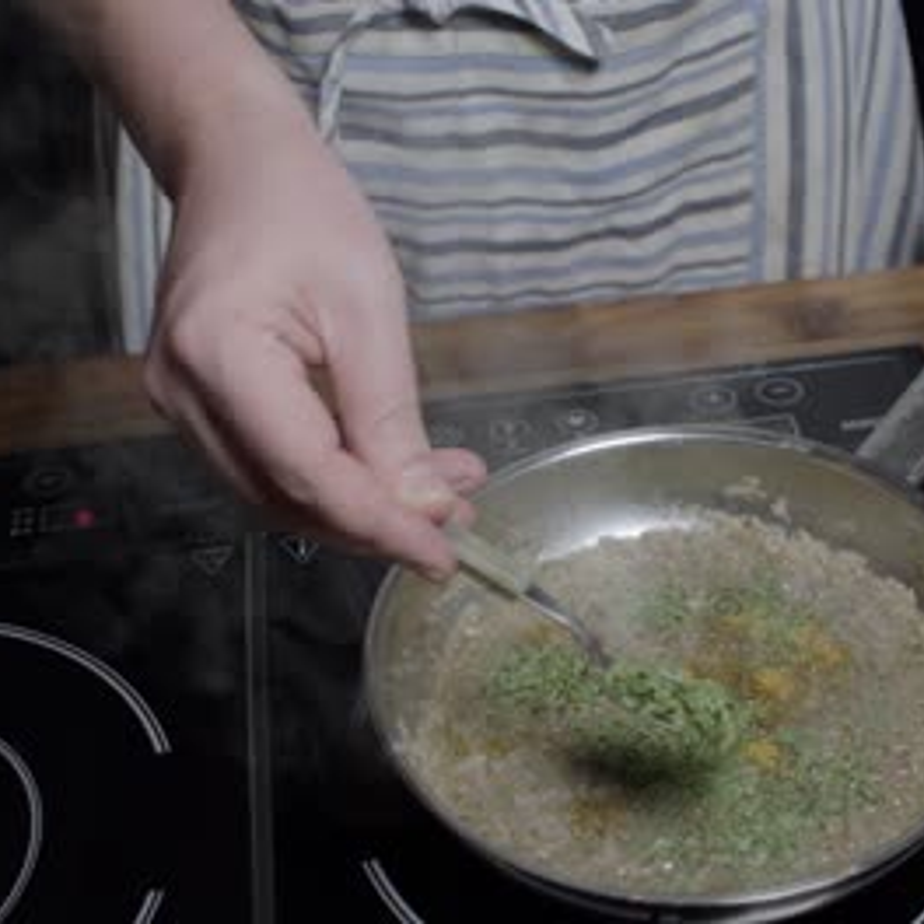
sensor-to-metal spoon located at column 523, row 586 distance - 793mm
